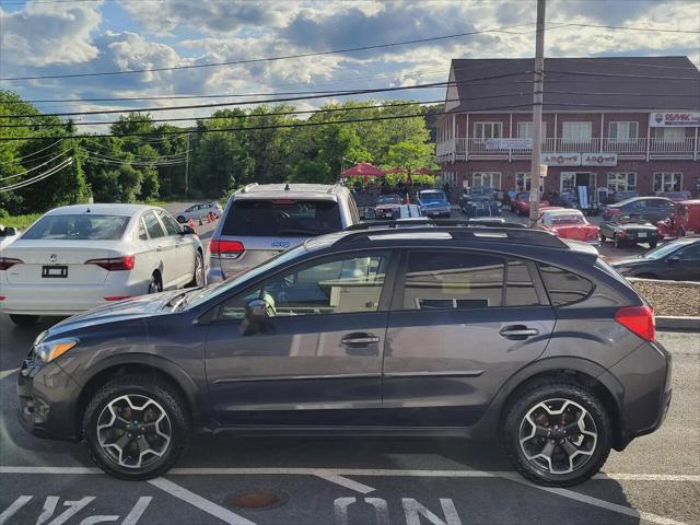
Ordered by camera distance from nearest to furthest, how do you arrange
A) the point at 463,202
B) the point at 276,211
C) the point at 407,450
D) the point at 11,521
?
the point at 11,521 < the point at 407,450 < the point at 276,211 < the point at 463,202

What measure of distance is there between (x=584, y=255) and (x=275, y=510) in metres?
2.55

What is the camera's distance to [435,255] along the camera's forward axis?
15.3ft

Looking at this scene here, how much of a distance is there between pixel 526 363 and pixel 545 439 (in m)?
0.52

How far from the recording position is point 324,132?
75.1m

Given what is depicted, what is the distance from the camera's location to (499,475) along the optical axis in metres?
4.78

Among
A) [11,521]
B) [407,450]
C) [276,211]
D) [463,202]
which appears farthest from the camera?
[463,202]

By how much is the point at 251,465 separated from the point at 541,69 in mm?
17389

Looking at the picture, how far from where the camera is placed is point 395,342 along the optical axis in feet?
14.7

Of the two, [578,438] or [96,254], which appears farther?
[96,254]

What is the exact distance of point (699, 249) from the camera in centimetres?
1478

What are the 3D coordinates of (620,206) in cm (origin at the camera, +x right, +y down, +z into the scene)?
(1260, -262, 3303)

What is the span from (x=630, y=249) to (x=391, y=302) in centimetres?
2367

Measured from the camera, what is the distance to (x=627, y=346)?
4.47 meters

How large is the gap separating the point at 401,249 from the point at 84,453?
9.01 ft

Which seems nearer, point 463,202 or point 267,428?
point 267,428

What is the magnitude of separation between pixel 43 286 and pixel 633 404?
6.49 metres

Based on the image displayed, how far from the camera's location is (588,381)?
450cm

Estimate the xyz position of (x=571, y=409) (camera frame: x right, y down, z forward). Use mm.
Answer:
(1397, 928, 4477)

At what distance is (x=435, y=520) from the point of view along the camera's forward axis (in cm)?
409

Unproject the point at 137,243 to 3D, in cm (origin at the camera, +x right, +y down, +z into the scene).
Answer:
(-264, -24, 882)

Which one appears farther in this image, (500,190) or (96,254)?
(500,190)

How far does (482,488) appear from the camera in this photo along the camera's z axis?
4.55m
